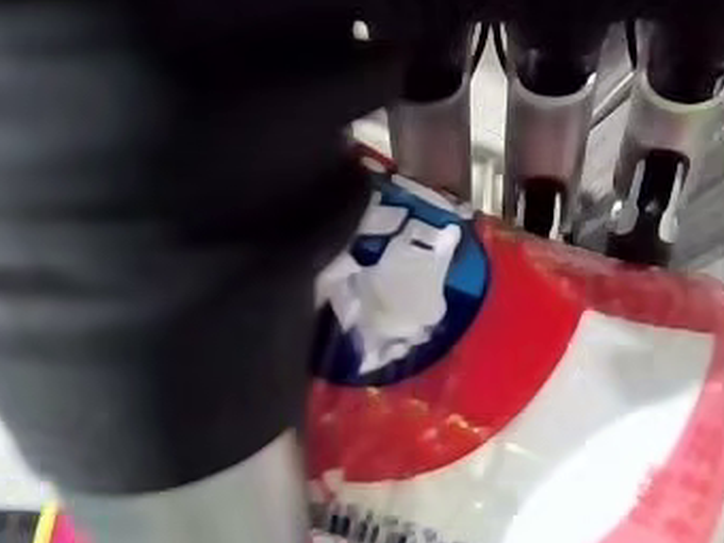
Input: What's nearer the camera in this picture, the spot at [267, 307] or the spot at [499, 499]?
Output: The spot at [267, 307] is in front.
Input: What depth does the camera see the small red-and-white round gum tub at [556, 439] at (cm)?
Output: 8.5 cm, roughly.
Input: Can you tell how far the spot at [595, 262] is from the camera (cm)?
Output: Roughly 9.9 cm from the viewpoint.
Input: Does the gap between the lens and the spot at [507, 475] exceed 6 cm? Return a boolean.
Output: True
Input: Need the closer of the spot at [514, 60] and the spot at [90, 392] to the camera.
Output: The spot at [90, 392] is the nearer one.
